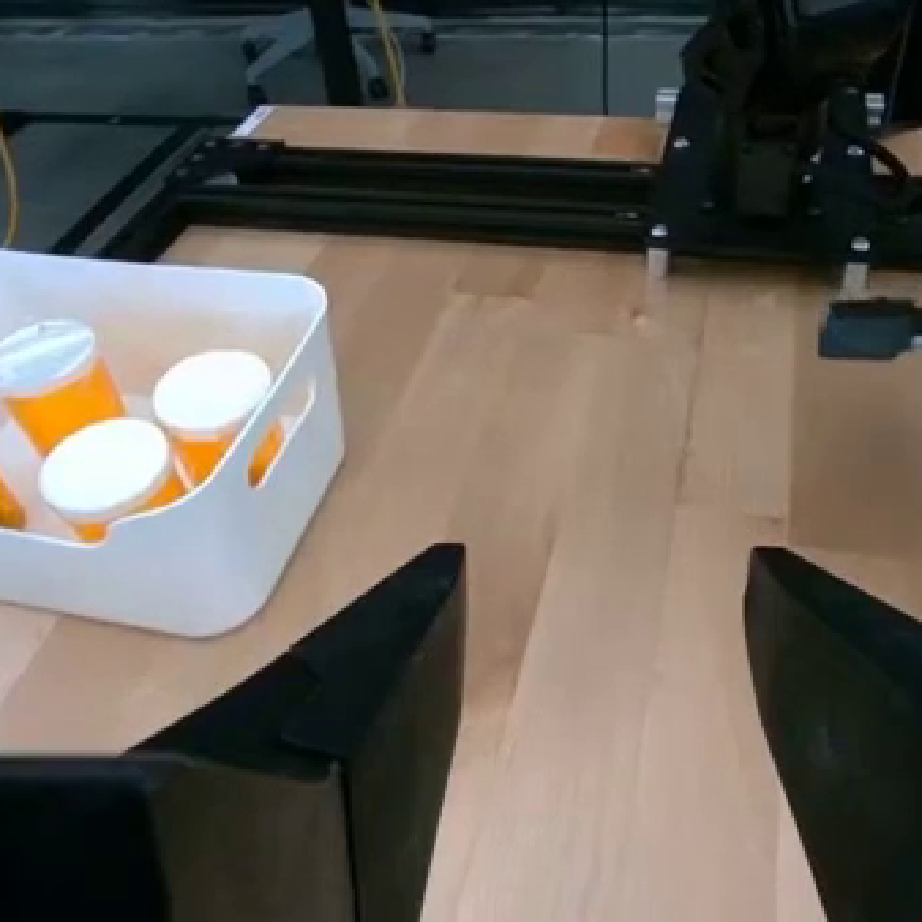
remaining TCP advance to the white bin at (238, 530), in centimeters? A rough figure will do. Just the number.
19

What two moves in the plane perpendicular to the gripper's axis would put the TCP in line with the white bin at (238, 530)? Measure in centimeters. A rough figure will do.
12 to the left; 8 down

